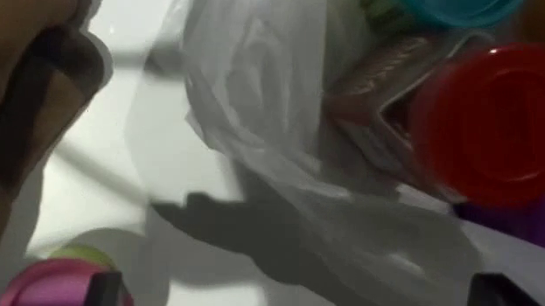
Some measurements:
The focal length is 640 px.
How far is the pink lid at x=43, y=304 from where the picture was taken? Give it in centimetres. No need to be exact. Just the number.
21
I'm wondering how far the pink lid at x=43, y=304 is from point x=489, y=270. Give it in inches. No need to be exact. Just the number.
6
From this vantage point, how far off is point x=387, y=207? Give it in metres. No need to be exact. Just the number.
0.22
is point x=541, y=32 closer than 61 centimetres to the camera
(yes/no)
yes
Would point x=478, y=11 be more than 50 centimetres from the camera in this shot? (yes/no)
no
